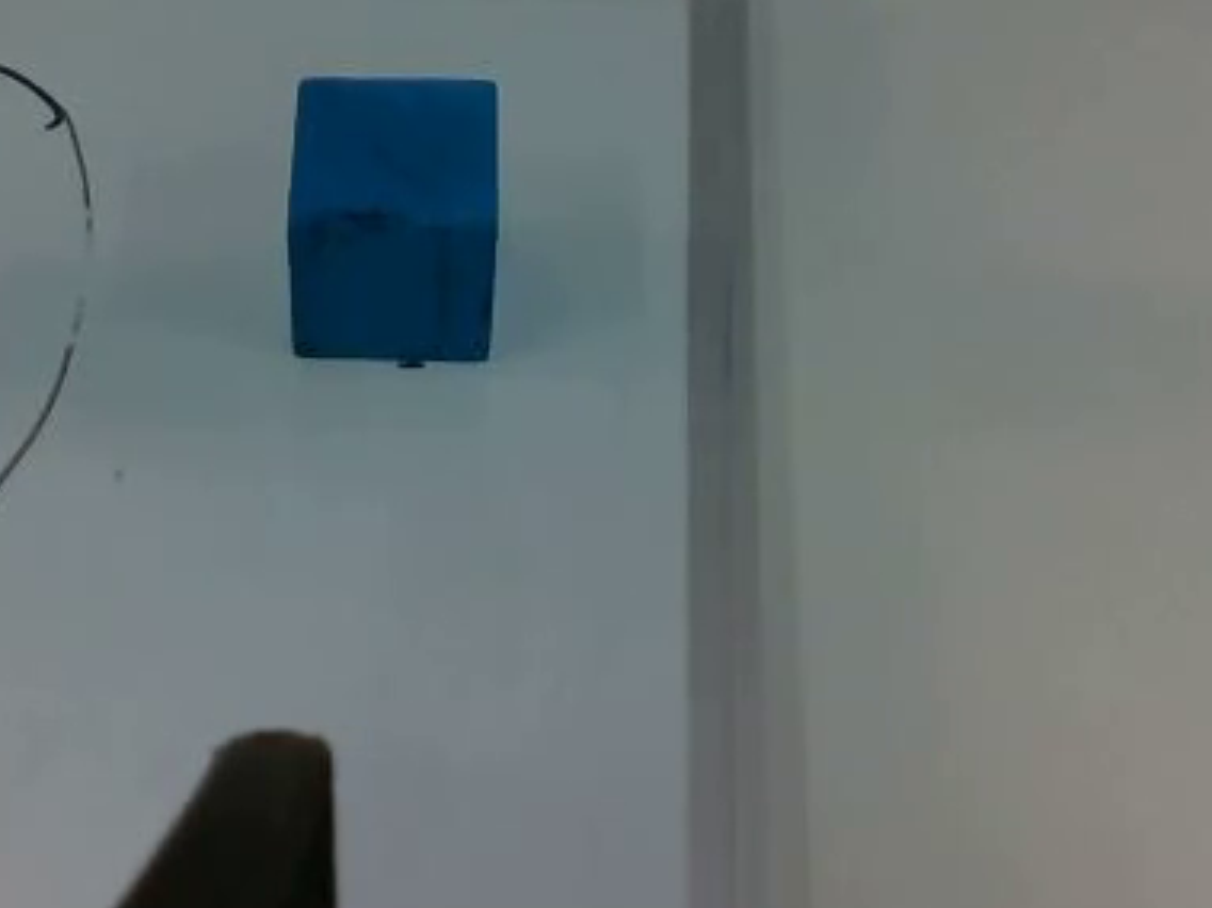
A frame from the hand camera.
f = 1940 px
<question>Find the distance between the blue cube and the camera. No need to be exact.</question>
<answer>Around 45cm.</answer>
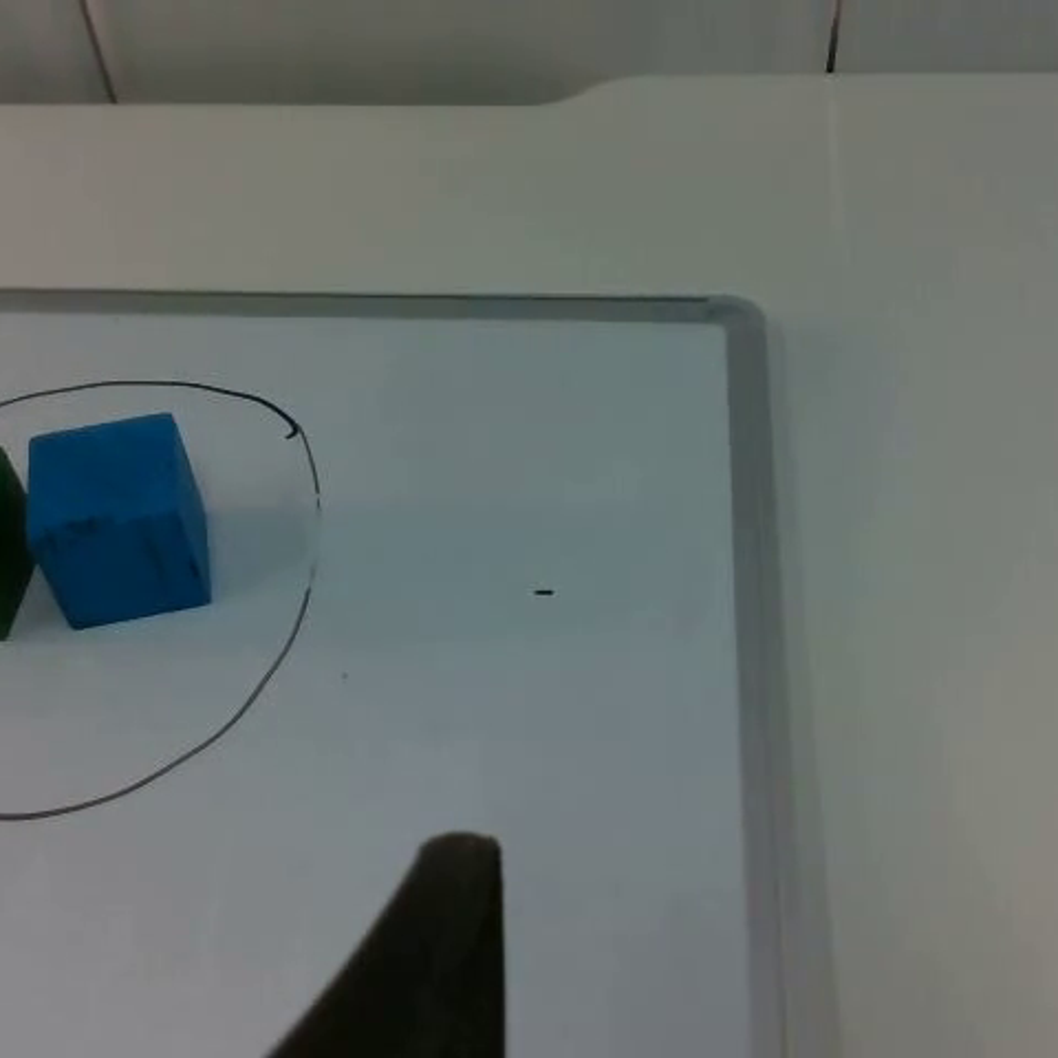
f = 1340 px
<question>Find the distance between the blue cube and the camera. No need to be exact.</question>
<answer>Around 44cm.</answer>
